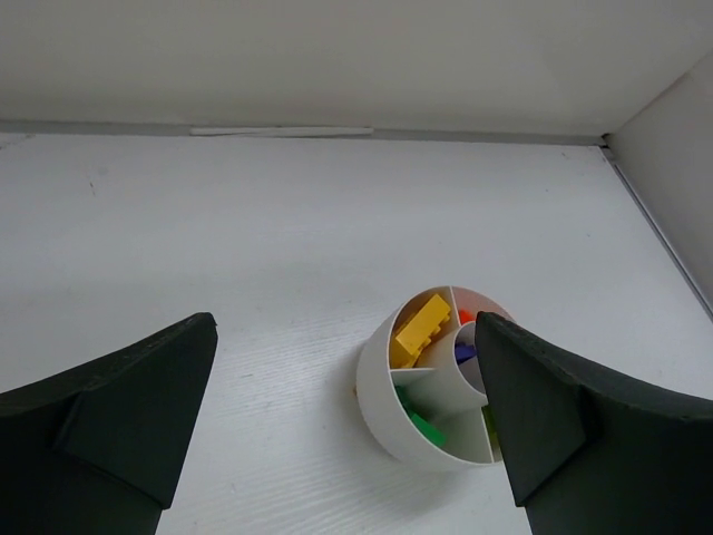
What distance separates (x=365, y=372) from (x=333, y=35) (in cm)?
33.3

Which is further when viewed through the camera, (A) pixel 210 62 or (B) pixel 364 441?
(A) pixel 210 62

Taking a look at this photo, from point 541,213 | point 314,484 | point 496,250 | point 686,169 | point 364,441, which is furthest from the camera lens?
point 686,169

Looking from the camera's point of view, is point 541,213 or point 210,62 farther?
point 541,213

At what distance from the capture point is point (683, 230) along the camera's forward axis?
2.483 feet

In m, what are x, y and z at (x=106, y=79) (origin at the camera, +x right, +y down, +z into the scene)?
(-0.236, -0.180, 0.401)

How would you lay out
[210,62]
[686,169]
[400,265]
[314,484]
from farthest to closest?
[686,169] → [400,265] → [210,62] → [314,484]

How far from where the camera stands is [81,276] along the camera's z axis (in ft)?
1.202

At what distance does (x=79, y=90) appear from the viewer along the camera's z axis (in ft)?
1.322

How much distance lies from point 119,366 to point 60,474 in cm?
2.6

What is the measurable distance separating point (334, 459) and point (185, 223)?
261 mm

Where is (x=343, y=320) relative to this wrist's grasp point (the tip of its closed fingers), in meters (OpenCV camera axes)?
(-0.010, 0.031, 0.289)

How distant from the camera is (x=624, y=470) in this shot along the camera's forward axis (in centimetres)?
6.6

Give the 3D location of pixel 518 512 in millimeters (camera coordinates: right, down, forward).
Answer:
(151, 227, 411)

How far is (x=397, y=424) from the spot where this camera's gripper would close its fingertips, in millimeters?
206

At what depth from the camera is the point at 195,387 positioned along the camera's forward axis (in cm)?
13.3

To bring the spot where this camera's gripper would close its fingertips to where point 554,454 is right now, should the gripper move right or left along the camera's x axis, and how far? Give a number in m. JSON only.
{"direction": "right", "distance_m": 0.046}

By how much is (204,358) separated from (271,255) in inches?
12.06

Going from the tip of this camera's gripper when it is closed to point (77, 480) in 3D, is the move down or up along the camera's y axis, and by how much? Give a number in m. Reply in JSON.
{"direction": "down", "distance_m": 0.022}

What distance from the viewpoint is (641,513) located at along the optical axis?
6.7 cm

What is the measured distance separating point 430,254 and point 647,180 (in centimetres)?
55.1

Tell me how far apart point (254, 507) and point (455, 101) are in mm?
536

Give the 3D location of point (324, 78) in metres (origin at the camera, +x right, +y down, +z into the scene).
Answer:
(-0.039, -0.218, 0.486)

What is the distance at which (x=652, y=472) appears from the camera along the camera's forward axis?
0.198 ft

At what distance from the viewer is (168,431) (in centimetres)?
11.5

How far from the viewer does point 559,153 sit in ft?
2.405
